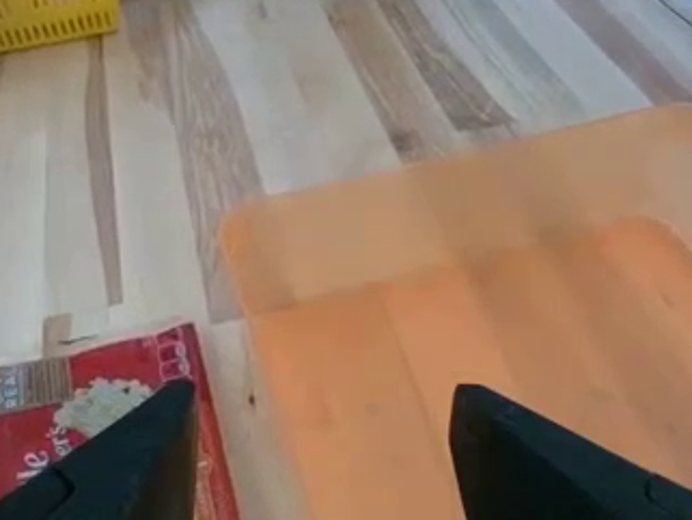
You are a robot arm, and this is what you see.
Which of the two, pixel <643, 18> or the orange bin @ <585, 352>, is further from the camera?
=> Pixel <643, 18>
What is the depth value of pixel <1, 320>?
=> Around 355mm
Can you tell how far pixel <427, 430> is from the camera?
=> Around 319mm
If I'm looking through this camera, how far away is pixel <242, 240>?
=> Around 331mm
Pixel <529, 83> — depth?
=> Around 507mm
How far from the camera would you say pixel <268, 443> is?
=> Around 312mm
